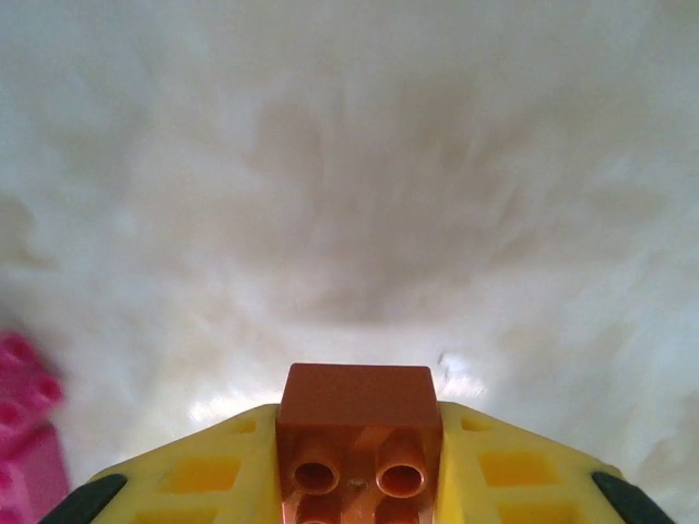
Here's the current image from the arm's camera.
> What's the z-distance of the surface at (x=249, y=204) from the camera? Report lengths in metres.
about 0.133 metres
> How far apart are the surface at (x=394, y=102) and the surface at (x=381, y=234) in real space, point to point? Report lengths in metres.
about 0.039 metres
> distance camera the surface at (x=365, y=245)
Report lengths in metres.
about 0.134 metres
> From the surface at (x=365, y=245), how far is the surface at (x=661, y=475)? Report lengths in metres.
about 0.129 metres
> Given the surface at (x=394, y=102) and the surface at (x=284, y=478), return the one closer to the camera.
the surface at (x=284, y=478)
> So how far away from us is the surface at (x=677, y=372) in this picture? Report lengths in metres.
about 0.137 metres
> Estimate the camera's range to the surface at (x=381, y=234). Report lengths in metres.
about 0.132 metres
